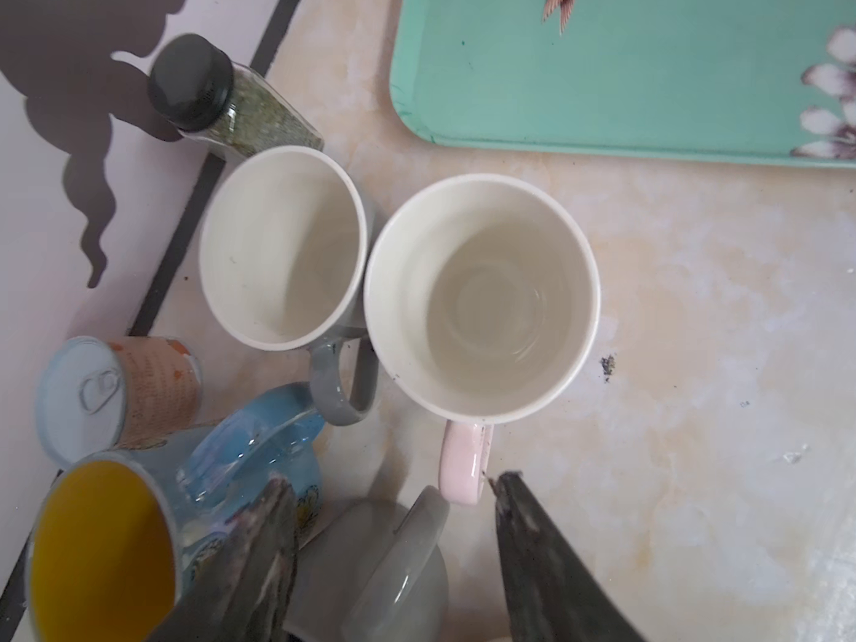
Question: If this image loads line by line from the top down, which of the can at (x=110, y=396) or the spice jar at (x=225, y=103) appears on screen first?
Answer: The spice jar

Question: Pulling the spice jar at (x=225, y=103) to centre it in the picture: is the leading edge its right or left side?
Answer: Right

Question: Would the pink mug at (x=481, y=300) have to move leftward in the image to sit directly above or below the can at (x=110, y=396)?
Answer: Yes

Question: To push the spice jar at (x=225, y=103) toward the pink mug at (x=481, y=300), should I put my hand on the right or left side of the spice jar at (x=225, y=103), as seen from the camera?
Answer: Left

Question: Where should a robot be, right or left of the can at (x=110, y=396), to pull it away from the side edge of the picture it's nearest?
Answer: Right

